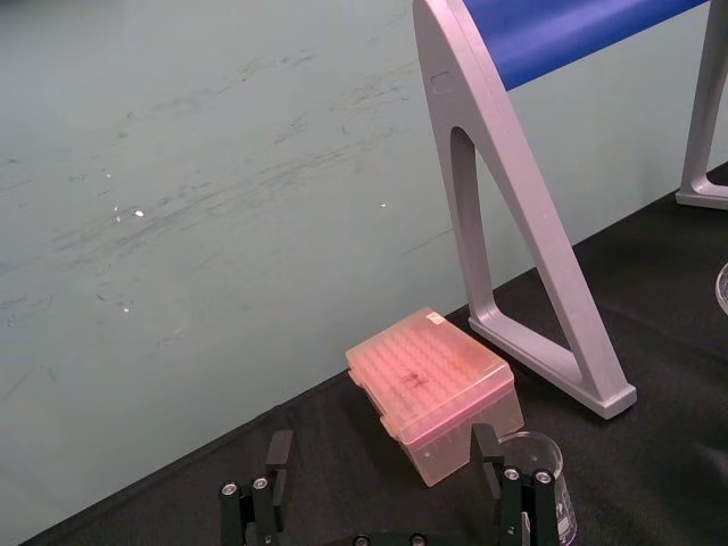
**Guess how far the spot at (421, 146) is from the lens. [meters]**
about 0.697 m

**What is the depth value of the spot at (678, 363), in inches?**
about 11.0 in

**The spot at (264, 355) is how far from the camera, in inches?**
about 28.5 in

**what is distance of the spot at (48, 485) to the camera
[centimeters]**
about 68.8 cm

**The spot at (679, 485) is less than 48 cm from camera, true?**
yes

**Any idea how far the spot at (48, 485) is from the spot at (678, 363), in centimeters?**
about 84.3 cm

